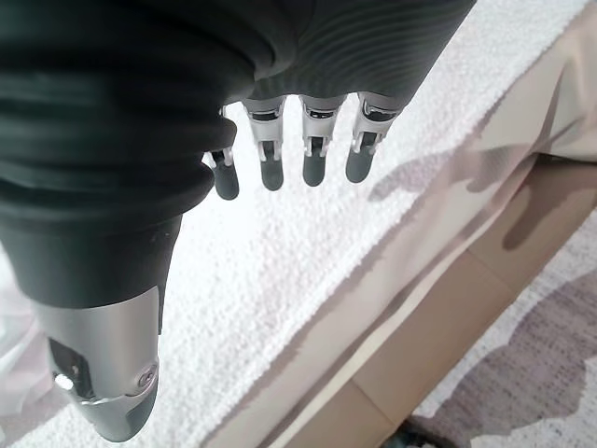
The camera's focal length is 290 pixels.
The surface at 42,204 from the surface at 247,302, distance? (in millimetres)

Somewhere around 225 mm.

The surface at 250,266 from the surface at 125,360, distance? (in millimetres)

Somewhere around 200 mm.

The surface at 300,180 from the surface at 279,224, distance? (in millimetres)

Somewhere around 47 mm.

